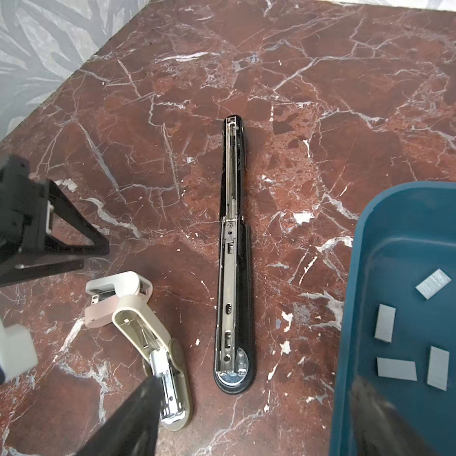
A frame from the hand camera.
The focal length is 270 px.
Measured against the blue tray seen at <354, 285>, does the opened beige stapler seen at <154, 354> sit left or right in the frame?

left

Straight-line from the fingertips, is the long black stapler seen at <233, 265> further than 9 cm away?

yep

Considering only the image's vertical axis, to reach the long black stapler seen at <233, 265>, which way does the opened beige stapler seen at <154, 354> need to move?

up

